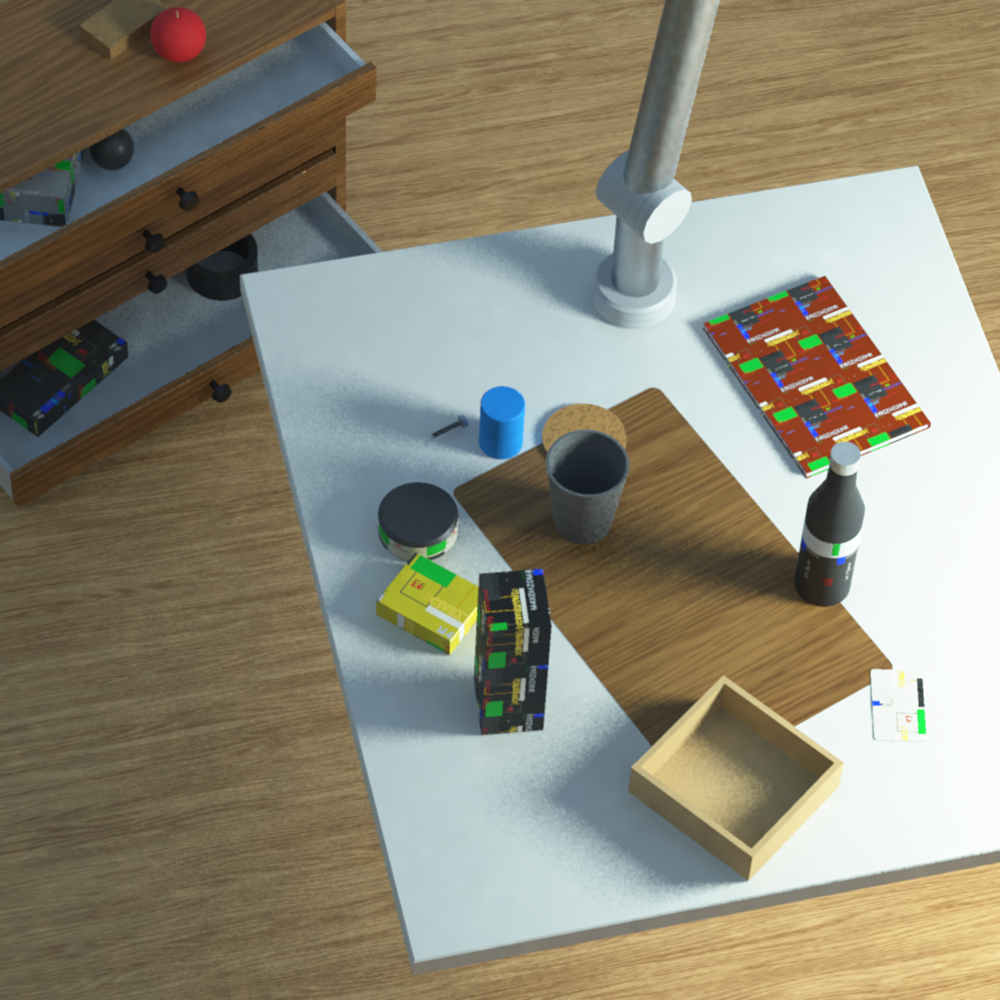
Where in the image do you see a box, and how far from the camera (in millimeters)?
[430,603], 3919 millimeters

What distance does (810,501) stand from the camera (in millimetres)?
3864

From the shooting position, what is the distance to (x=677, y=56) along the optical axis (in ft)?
12.709

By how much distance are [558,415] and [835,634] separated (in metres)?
0.399

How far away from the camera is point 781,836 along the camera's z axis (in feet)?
12.366

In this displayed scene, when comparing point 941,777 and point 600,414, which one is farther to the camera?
point 600,414

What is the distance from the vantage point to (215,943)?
4.526 meters

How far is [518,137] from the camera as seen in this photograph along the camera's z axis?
5290 millimetres

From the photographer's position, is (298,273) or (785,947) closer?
(298,273)

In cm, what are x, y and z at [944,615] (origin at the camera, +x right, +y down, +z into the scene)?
(46.7, 12.1, 396.4)

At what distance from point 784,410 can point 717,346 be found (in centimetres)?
11.6

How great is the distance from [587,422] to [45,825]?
37.97 inches

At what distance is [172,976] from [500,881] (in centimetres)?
85.8

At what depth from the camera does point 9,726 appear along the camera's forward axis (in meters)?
4.695

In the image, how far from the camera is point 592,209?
521.7 cm

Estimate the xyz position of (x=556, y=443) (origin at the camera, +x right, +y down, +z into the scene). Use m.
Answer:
(0.059, -0.059, 3.948)

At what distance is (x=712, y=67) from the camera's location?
5379 millimetres

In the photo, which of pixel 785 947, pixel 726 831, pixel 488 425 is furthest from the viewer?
pixel 785 947
